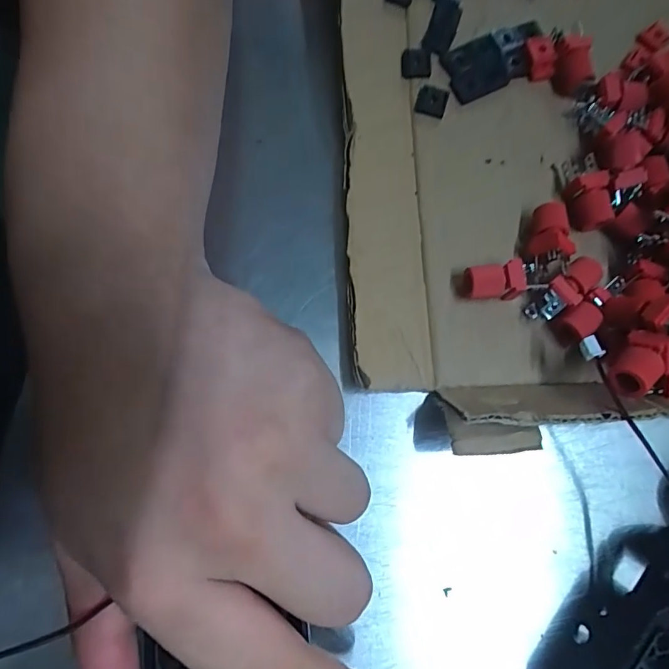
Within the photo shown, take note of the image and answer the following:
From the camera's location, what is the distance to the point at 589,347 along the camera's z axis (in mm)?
171

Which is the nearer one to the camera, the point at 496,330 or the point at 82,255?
the point at 82,255

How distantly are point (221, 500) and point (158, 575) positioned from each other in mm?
24

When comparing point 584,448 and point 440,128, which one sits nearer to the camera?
point 584,448

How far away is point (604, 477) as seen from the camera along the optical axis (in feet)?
0.615

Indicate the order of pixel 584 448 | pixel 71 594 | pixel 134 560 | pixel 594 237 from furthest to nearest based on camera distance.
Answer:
pixel 594 237, pixel 584 448, pixel 71 594, pixel 134 560

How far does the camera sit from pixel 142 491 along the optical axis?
4.31 inches

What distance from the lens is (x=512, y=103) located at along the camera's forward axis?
0.223m

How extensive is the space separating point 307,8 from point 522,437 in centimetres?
26.1

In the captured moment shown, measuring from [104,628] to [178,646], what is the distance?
3.4cm

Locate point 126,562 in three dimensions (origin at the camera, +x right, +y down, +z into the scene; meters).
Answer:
(-0.050, 0.055, 0.109)

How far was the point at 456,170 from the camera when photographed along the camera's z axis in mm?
212

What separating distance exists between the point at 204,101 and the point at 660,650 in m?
0.241

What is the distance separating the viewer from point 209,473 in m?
0.108

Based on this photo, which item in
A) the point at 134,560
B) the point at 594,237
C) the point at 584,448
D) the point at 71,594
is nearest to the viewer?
the point at 134,560

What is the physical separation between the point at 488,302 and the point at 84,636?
7.22 inches

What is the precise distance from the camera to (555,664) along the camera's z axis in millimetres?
172

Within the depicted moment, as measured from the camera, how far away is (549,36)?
224mm

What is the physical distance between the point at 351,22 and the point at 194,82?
0.402ft

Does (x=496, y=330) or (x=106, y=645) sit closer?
(x=106, y=645)

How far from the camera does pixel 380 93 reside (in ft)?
0.692

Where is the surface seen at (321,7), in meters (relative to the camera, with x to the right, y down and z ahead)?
(-0.008, -0.192, 0.266)

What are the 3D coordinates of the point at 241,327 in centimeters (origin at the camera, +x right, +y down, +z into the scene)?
(-2.6, -0.2, 12.5)
